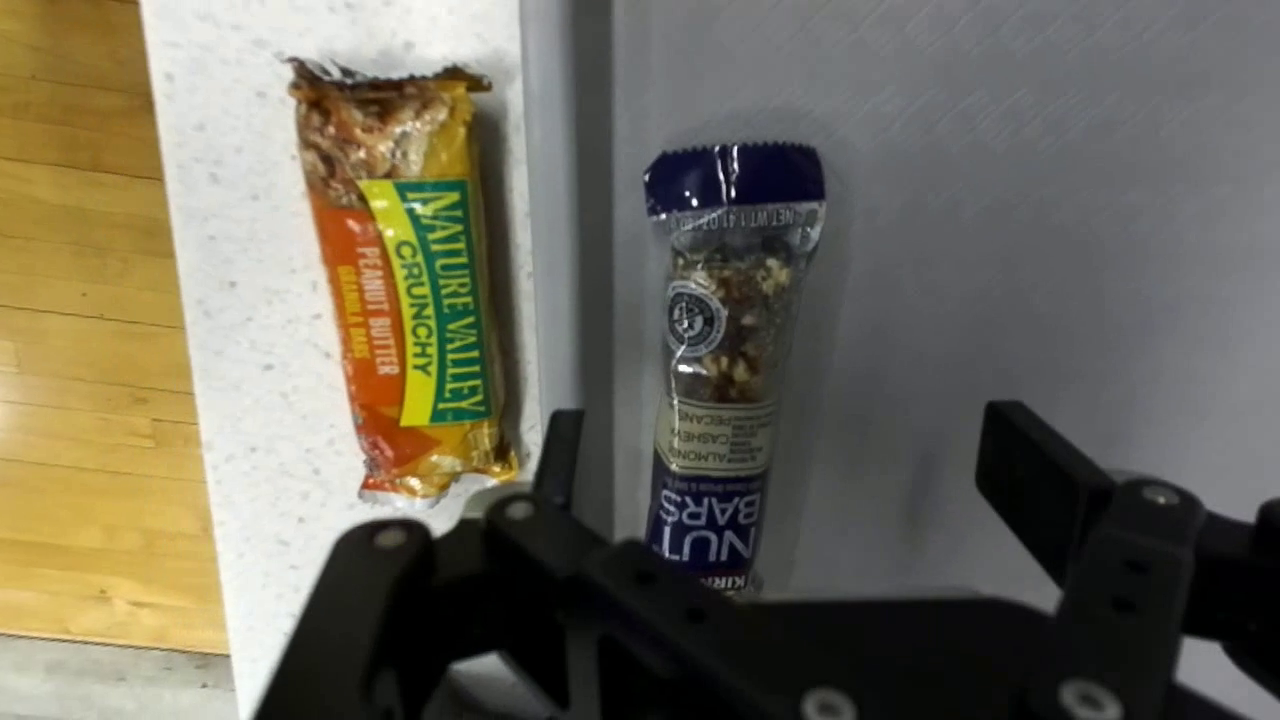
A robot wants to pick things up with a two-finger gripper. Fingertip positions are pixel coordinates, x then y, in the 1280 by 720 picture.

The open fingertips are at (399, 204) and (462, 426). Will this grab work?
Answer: No

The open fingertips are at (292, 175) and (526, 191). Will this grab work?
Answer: Yes

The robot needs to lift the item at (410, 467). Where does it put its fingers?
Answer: [[317, 298], [539, 308]]

